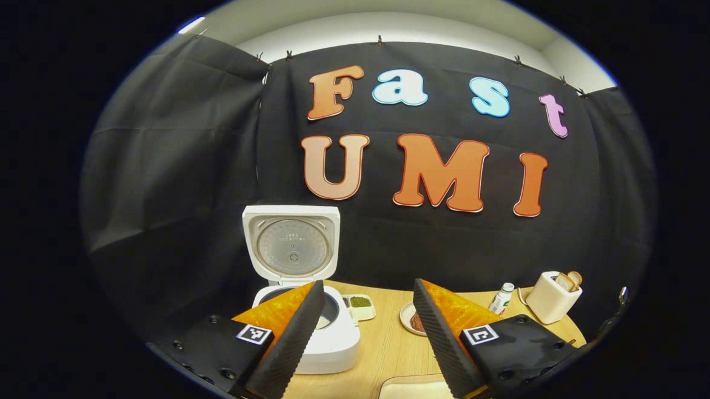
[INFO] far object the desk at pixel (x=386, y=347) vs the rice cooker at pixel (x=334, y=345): desk
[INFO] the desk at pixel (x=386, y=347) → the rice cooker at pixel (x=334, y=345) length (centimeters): 23
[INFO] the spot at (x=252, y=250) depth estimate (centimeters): 44
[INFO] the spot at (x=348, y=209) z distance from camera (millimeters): 810
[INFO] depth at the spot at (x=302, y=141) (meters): 0.87
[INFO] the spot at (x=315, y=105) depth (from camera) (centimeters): 82
